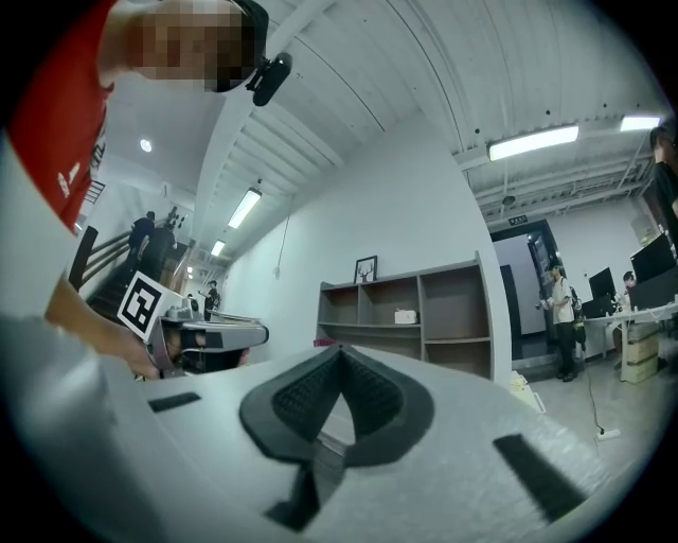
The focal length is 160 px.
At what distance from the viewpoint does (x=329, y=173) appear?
5.959 ft

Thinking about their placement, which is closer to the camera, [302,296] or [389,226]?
[389,226]

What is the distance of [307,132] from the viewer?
1.32m

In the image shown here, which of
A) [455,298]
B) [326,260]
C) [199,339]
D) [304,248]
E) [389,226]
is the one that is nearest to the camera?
[199,339]

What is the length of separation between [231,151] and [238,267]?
8.679 feet

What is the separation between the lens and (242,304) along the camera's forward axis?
8.459 ft

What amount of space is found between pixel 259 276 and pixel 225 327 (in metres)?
2.45

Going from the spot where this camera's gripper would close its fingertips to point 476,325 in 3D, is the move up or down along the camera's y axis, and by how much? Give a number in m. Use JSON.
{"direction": "down", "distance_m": 0.191}

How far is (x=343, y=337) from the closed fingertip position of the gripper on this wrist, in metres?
0.95

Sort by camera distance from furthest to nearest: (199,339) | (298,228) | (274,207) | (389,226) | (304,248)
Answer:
(274,207), (298,228), (304,248), (389,226), (199,339)

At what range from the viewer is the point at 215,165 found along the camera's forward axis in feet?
5.51

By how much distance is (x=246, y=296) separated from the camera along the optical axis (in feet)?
8.27

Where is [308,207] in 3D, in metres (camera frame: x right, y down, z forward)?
(-0.388, -0.734, 1.881)

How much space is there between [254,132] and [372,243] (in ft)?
6.34

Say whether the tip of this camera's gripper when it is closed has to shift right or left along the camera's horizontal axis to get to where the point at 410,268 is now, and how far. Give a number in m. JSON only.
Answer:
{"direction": "right", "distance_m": 0.388}

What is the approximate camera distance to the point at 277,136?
1513 millimetres

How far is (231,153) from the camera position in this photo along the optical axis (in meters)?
1.63

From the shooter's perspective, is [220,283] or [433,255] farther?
[220,283]

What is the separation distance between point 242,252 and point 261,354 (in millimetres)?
2899

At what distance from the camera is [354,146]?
5.298 feet

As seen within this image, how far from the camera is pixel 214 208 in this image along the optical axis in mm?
2601

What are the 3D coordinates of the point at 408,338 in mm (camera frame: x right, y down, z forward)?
(335, 355, 710)

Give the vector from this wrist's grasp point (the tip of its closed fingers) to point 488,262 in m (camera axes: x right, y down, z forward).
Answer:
(0.667, -0.072, 0.450)

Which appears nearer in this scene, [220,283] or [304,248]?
[304,248]

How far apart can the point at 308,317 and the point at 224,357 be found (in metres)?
1.16

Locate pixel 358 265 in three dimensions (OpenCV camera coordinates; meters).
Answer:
(0.122, -0.007, 1.054)

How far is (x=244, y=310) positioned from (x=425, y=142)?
10.576 feet
